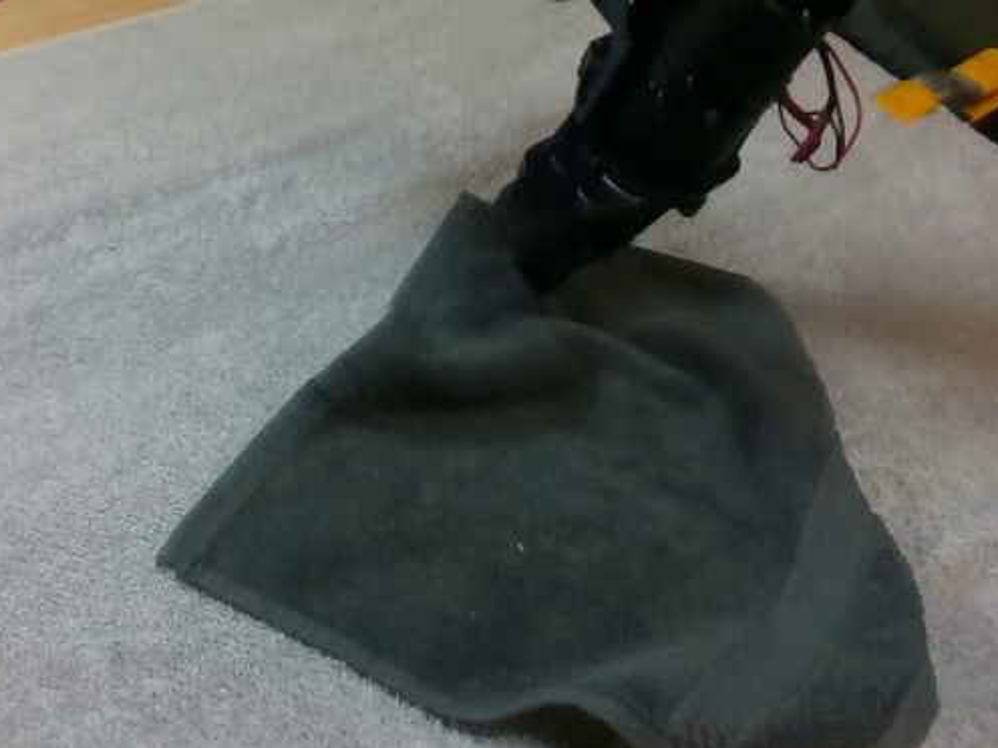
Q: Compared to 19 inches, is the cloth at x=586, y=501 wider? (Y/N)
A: N
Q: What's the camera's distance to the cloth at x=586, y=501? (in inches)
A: 17.7 inches
